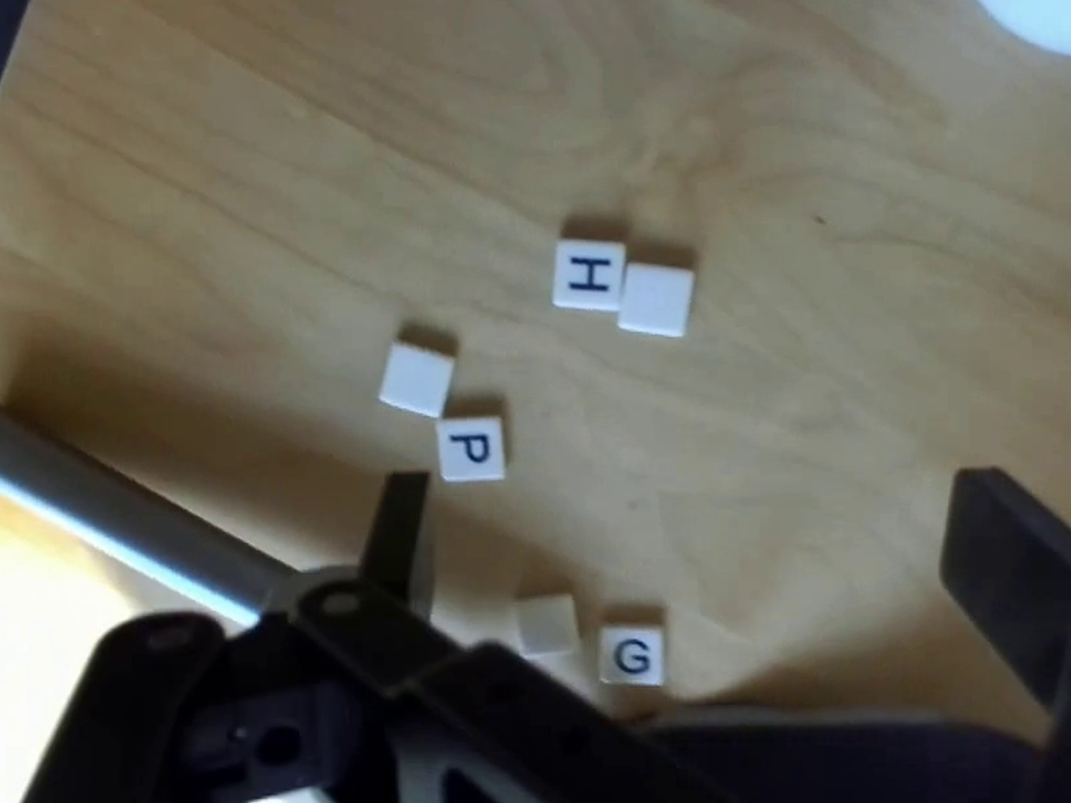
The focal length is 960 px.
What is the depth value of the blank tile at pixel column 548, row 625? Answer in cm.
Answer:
The camera is 29.3 cm from the blank tile at pixel column 548, row 625.
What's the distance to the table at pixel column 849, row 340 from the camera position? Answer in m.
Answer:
Maybe 0.266 m.
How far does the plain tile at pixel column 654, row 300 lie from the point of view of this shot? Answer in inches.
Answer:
About 10.5 in.
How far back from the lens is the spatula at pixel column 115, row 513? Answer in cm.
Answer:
About 27.3 cm.
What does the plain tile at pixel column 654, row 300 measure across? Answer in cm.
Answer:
About 1.9 cm.
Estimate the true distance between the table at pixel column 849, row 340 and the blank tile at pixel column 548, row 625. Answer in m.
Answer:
I get 0.122 m.
